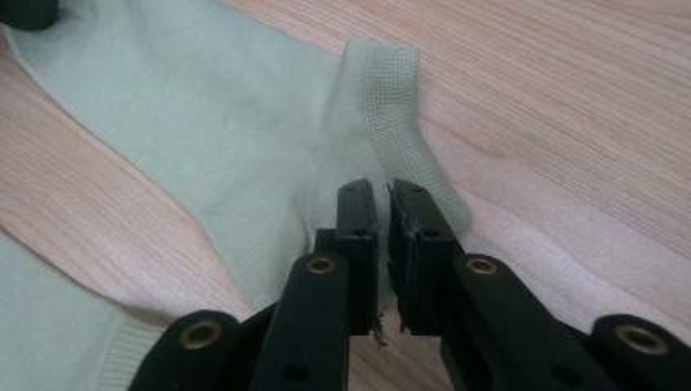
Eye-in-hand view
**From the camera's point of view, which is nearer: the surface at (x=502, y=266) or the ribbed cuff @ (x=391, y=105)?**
Pretty sure it's the surface at (x=502, y=266).

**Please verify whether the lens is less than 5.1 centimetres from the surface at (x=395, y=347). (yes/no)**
No.

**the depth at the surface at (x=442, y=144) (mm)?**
Looks like 123 millimetres.

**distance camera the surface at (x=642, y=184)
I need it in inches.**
Estimated at 4.6 inches.

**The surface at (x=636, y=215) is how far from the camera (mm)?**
The depth is 113 millimetres.

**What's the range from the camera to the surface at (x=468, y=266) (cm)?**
7.0 centimetres, roughly.

